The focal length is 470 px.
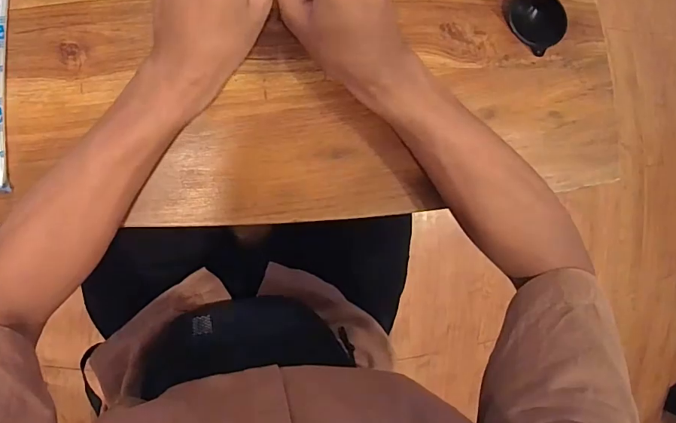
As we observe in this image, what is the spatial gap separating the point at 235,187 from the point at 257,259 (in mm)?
226

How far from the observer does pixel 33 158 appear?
12.49 inches

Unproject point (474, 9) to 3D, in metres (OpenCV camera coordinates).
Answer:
(0.139, -0.176, 0.395)

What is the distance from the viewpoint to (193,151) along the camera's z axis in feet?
1.129

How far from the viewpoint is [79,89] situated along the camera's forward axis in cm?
31.8

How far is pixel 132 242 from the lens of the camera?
1.747ft

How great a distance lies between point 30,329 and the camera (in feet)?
0.929

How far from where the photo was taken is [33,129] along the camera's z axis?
0.312m

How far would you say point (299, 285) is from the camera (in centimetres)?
51.6

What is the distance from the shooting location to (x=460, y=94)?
0.396m

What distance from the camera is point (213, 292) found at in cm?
50.9

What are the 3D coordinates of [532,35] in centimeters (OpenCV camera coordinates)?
(20.3, -15.5, 40.9)

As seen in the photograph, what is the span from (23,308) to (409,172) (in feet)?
1.029

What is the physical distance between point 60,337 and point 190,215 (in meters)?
0.962

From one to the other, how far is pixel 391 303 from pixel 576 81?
0.362 m

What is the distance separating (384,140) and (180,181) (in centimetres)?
16.7

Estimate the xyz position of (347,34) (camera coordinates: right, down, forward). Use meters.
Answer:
(0.010, -0.116, 0.298)
